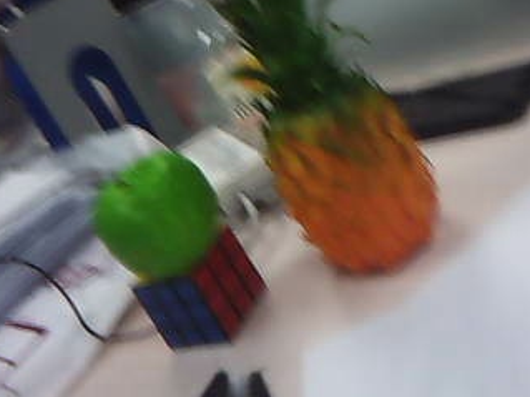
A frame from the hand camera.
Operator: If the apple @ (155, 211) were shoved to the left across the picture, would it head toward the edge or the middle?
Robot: the edge
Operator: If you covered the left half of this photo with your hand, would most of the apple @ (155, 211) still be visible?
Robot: no
